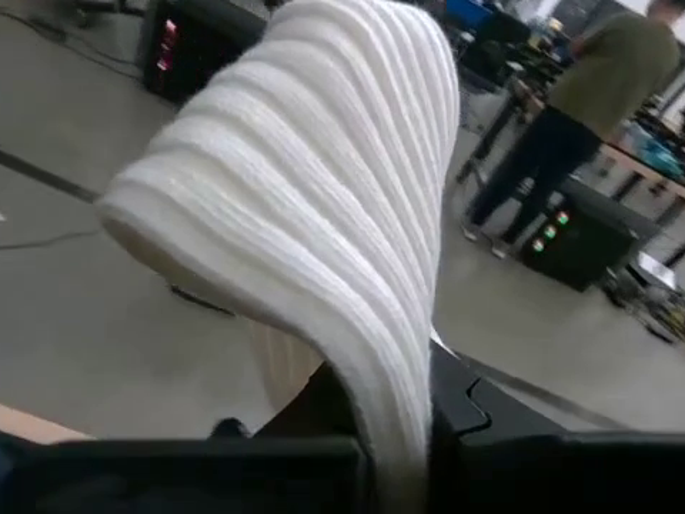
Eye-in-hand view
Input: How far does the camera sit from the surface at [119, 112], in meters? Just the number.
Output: 2.28
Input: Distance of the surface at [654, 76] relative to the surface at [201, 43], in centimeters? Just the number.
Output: 228
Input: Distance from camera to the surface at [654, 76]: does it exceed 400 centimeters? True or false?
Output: False.
